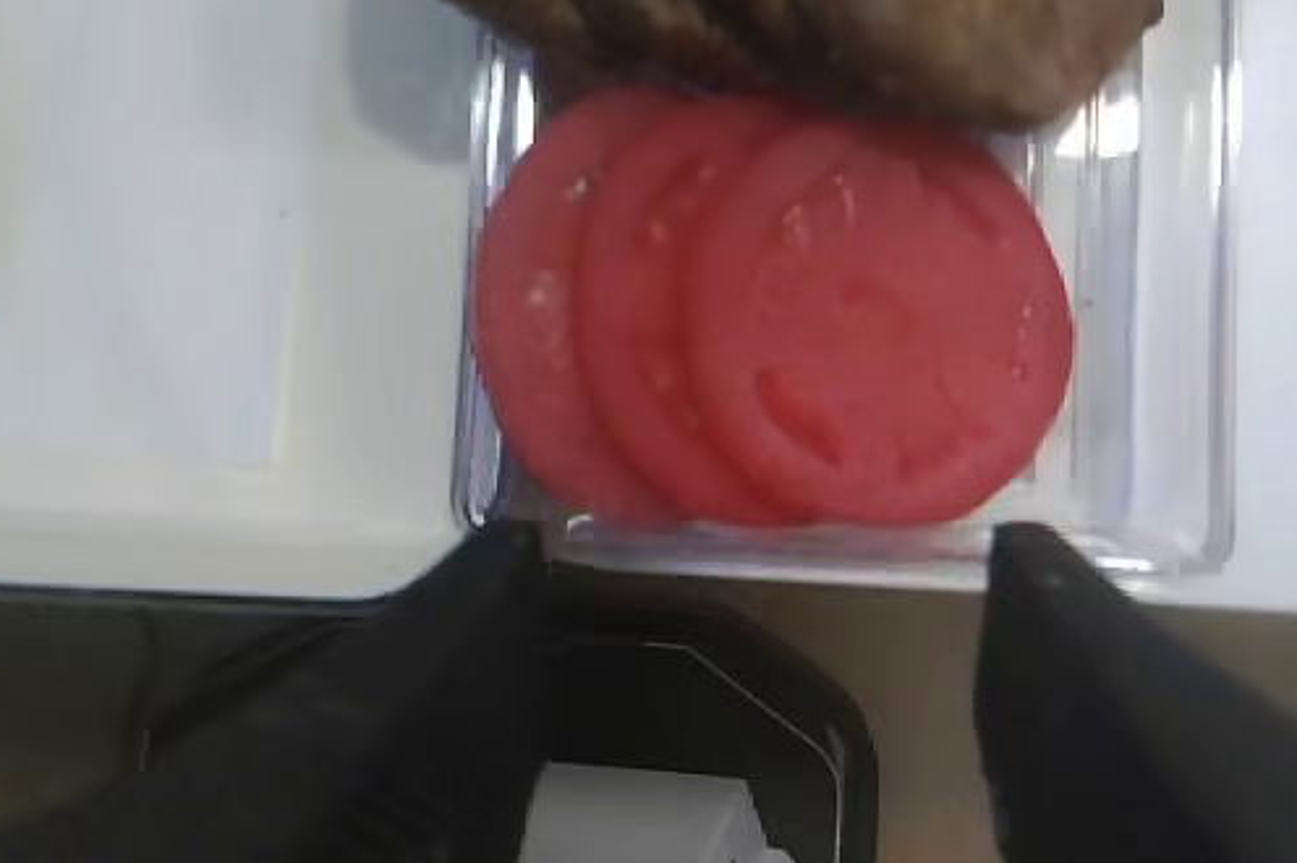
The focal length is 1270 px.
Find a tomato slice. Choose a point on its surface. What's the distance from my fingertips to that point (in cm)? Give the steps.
Where the fingertips would meet: pixel (763, 617), depth ≈ 12.2 cm
Tomato slice: pixel (879, 354), depth ≈ 23.4 cm
Ahead = object depth - fingertip depth = 23.4 - 12.2 = 11.2 cm
Right of the fingertips ≈ 2.1 cm
Down from the fingertips ≈ -2.5 cm
Distance = √(ahead² + right² + down²) = √(11.2² + 2.1² + (-2.5)²) = 11.7 cm
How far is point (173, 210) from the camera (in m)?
0.275
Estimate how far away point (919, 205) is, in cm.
24.1
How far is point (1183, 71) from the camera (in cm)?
26.1
